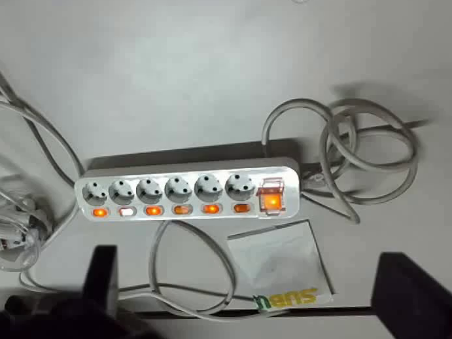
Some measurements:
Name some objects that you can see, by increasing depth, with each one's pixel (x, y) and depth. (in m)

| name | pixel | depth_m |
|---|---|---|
| white power cable | [338, 139] | 0.532 |
| white power strip | [263, 188] | 0.619 |

